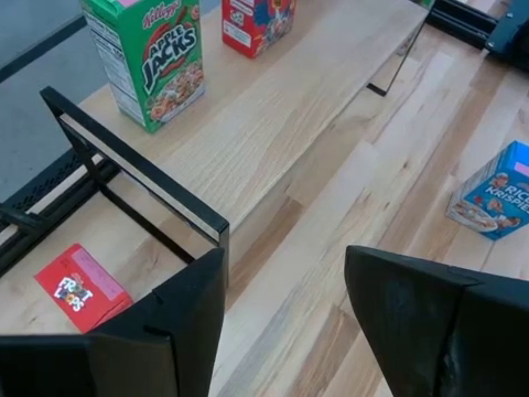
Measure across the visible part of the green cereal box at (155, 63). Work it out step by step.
Real size ≈ 7.9 cm
Edges: (104, 66), (200, 61)
Size in the image = √((200 - 104)² + (66 - 61)²) = 96 px
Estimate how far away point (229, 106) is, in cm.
34.9
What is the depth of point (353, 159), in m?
0.512
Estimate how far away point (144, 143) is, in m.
0.321
